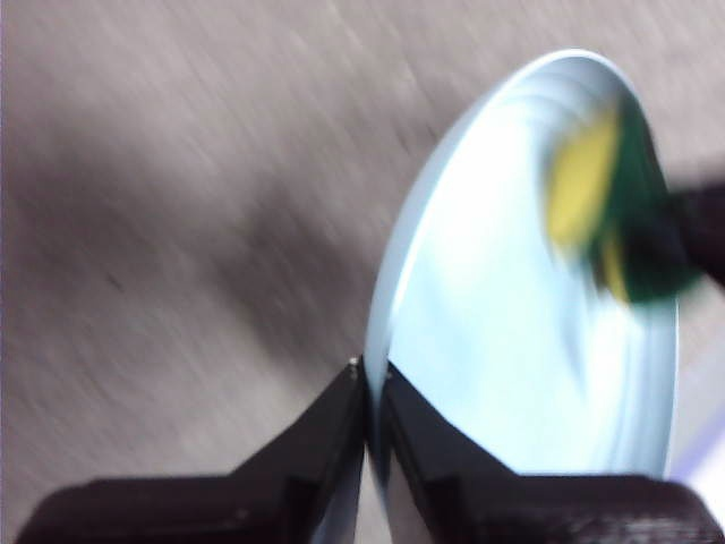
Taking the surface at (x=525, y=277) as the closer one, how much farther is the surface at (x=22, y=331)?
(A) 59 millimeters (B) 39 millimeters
(B)
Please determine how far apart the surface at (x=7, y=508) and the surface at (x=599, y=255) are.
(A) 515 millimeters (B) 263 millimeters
(B)
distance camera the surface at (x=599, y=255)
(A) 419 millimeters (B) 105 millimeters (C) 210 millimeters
(C)
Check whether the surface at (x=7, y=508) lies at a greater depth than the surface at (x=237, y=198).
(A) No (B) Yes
(A)
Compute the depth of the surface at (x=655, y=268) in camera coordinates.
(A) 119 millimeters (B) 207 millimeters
(B)
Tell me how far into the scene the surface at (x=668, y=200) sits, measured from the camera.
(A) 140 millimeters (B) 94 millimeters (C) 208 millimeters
(C)
